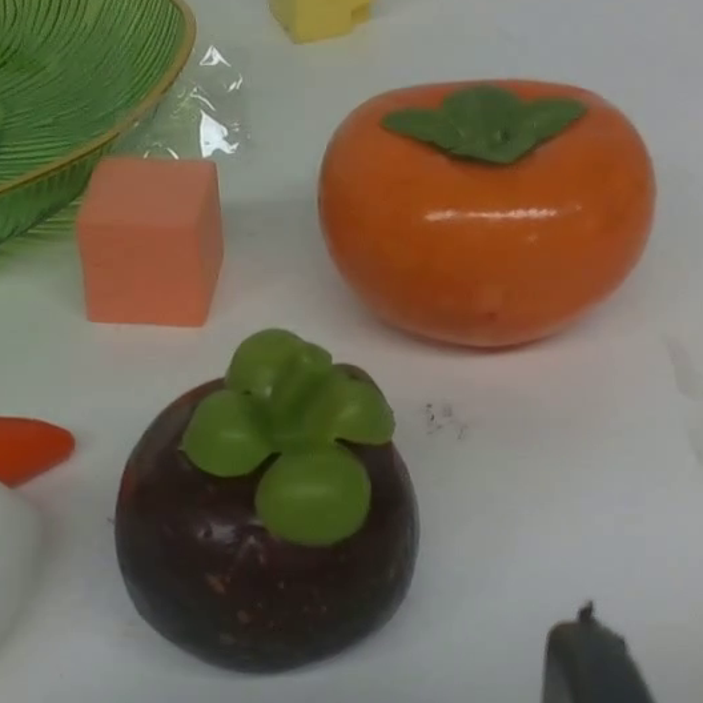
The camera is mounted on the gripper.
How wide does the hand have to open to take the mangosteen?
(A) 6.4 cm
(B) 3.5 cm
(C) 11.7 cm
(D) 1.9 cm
(A) 6.4 cm
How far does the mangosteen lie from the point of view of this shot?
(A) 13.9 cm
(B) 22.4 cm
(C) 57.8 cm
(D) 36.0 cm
(B) 22.4 cm
